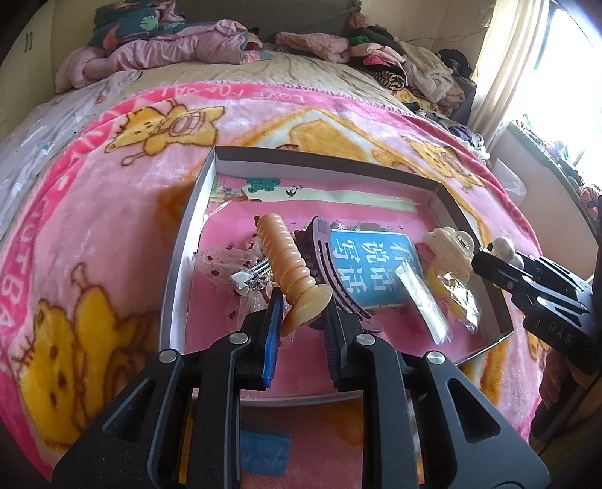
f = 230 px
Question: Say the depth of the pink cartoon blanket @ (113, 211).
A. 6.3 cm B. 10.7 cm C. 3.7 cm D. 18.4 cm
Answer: D

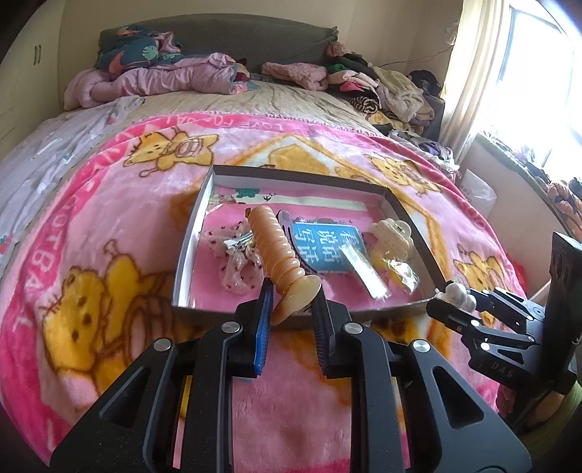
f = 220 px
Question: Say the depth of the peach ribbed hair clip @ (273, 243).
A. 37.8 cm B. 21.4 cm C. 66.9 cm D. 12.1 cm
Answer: D

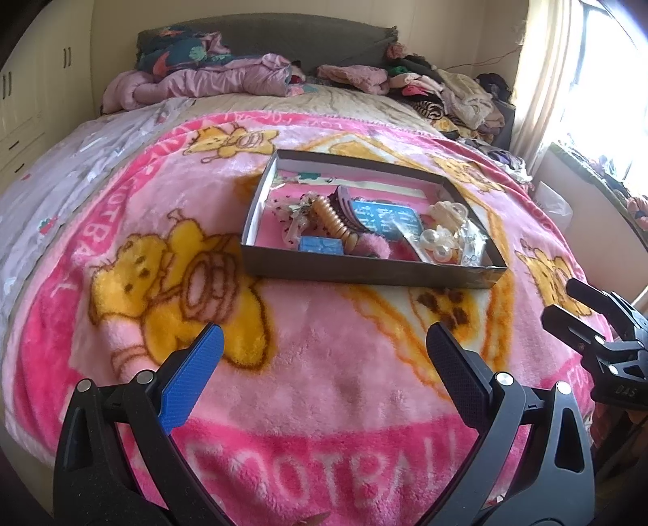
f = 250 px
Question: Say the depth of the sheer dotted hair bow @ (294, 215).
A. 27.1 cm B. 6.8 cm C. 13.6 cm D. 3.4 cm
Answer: A

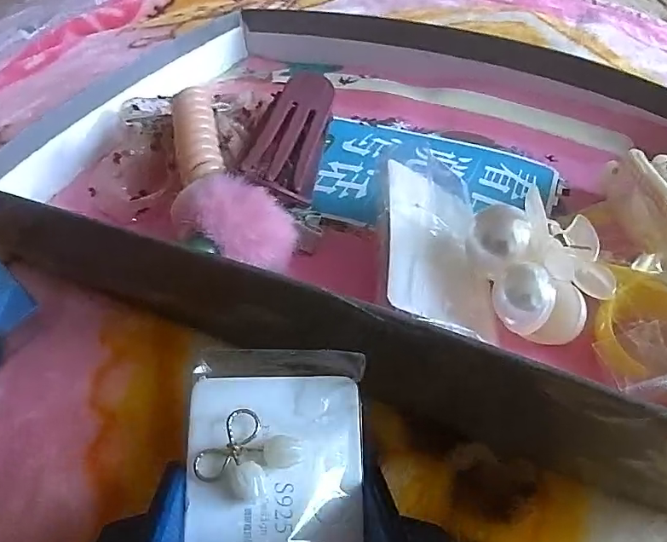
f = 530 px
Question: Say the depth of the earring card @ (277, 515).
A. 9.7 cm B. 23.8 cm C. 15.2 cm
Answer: A

